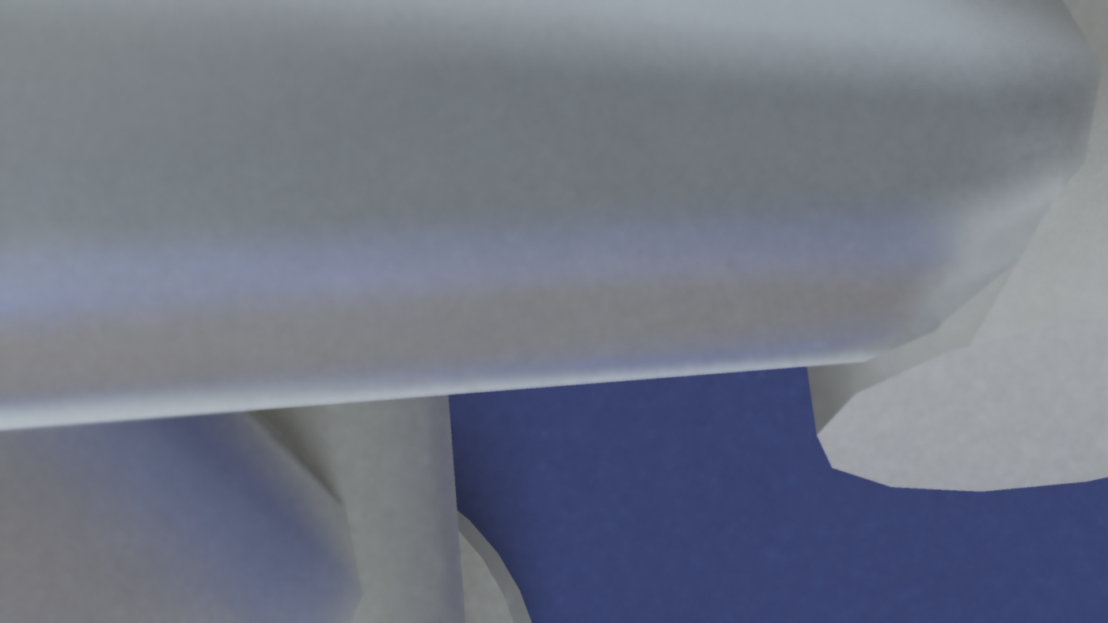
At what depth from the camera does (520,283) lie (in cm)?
24.9

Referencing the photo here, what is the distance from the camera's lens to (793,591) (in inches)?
19.82

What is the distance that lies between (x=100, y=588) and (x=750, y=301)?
9.5 cm

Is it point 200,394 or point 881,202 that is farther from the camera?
point 881,202

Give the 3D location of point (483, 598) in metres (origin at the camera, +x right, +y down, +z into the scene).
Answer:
(-0.016, 0.064, 0.468)

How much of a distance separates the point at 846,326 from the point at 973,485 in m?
0.10

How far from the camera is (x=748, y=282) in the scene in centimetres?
27.8

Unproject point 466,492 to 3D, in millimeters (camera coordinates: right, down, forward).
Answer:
(-21, 44, 514)

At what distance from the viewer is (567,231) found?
9.86 inches

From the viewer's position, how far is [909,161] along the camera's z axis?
0.29m

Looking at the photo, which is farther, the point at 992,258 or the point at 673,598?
the point at 673,598

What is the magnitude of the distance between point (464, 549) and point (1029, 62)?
20.7 cm

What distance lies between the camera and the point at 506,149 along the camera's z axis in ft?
0.79

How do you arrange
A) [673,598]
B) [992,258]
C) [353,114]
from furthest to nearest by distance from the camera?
[673,598] → [992,258] → [353,114]

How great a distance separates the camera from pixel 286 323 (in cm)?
23.1

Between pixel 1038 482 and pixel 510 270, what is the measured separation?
0.17m

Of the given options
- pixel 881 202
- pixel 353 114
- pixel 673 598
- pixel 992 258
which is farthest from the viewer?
pixel 673 598

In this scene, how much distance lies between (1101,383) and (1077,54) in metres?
0.05

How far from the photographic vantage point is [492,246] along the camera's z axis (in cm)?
24.3

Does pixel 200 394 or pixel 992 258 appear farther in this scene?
pixel 992 258

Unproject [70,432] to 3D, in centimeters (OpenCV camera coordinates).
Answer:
(-6.0, 1.5, 25.9)

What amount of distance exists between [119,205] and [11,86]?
0.055ft

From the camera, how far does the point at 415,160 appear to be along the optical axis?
0.23 m
